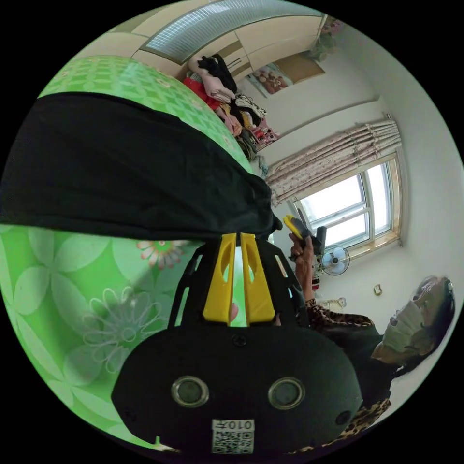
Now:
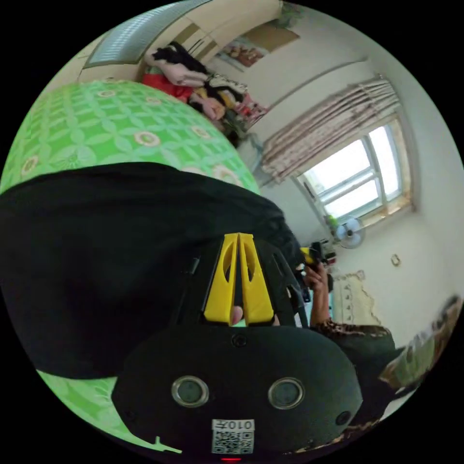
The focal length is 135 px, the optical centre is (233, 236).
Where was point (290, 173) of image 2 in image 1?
[287, 198]
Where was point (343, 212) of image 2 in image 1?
[331, 242]
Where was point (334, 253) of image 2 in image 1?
[318, 280]
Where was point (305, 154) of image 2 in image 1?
[304, 183]
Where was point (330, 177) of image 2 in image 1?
[324, 207]
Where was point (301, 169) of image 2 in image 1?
[298, 196]
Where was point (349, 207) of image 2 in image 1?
[337, 237]
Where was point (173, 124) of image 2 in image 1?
[212, 129]
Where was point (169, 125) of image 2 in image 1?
[210, 129]
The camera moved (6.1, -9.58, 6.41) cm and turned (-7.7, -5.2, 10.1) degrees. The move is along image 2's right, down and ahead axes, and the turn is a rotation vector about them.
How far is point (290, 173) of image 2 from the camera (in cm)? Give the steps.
In image 1: (287, 198)
Lens distortion: too large to triangulate
Depth ≈ 156.5 cm
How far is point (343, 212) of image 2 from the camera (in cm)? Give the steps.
In image 1: (331, 242)
Lens distortion: too large to triangulate
Depth ≈ 218.4 cm
